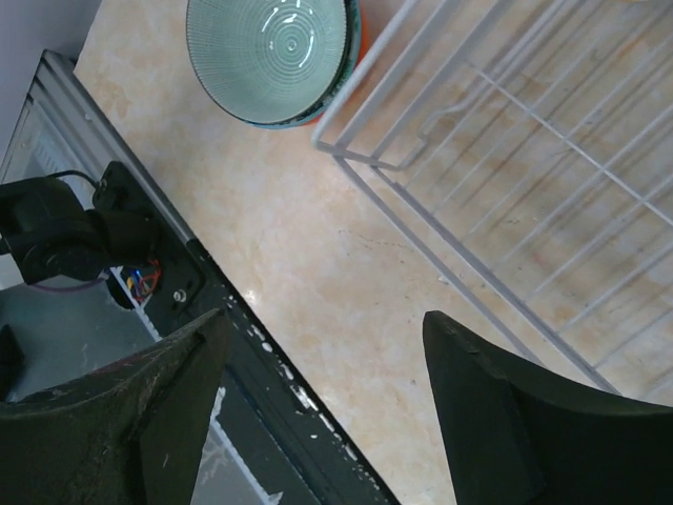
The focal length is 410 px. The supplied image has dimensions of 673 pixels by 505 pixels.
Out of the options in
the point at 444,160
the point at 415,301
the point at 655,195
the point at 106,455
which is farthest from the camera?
the point at 415,301

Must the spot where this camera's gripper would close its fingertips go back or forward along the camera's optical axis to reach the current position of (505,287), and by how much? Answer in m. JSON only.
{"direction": "forward", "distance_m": 0.137}

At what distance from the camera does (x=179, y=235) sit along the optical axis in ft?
1.486

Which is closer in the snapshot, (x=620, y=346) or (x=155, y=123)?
(x=620, y=346)

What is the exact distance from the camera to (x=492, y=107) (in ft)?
0.955

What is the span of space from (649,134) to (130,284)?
51.7 cm

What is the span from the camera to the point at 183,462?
10.1 cm

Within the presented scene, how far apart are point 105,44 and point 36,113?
0.170 meters

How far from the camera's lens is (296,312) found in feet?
1.276

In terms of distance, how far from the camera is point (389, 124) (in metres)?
0.329

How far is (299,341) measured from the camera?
0.390m

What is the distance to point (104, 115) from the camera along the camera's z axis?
507 millimetres

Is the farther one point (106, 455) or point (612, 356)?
point (612, 356)

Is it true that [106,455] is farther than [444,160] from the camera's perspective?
No

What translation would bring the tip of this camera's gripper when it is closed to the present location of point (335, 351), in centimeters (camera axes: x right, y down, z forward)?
(0.3, 6.6, 22.2)

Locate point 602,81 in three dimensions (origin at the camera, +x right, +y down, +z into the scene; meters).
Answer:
(0.169, -0.111, 0.258)

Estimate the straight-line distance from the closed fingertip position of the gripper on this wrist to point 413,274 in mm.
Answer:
193

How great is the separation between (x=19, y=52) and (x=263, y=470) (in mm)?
603

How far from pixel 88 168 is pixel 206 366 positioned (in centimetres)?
51.2

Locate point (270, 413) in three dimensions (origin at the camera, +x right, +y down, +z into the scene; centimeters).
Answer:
(-6.6, 15.8, 41.1)

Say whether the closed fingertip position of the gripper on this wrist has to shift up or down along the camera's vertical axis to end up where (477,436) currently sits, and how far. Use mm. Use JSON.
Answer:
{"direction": "down", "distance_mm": 21}

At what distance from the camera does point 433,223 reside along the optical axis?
0.268m

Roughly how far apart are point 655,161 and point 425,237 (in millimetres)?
152

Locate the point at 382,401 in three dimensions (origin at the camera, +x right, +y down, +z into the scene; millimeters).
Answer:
(39, 125, 353)

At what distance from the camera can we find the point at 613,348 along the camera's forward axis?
26.8cm

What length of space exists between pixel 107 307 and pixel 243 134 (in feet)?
0.983

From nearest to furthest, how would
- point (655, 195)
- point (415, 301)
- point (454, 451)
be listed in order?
point (454, 451), point (655, 195), point (415, 301)
